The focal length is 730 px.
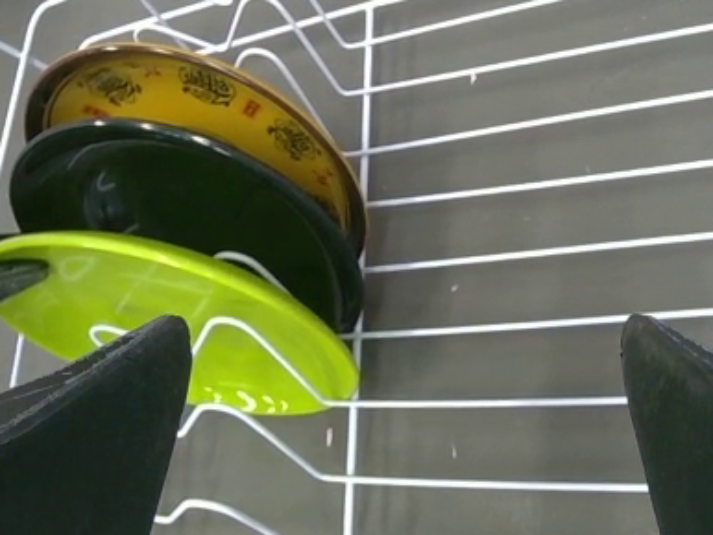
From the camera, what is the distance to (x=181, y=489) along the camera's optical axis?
371 millimetres

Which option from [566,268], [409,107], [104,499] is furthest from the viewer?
[409,107]

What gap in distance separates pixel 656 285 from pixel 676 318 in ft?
0.052

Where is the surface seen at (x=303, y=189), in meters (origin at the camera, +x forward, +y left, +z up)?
(0.273, 0.019, 0.030)

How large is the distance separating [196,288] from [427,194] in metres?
0.132

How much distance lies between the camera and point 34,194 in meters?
0.295

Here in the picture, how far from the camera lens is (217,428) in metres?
0.369

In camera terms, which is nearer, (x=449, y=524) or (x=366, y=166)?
(x=449, y=524)

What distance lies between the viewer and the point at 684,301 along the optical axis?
277 mm

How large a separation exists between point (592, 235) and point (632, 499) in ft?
0.351

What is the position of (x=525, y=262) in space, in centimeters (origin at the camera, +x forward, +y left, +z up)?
(31.3, -7.4, 0.2)

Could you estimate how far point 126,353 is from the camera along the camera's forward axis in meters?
0.122

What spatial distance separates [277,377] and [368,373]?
0.051m

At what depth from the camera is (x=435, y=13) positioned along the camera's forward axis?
0.369 metres

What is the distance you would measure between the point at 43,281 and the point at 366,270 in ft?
0.454

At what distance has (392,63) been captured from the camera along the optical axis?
0.374 metres

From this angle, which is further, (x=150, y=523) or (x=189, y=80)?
(x=189, y=80)

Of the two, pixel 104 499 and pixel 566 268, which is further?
pixel 566 268

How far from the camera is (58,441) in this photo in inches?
3.89

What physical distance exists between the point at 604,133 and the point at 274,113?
0.475ft

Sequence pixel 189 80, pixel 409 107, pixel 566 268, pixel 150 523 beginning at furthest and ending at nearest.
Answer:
pixel 409 107 → pixel 566 268 → pixel 189 80 → pixel 150 523

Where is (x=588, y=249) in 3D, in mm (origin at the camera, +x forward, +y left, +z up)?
(301, -99, 7)

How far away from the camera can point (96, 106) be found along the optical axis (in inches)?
12.01
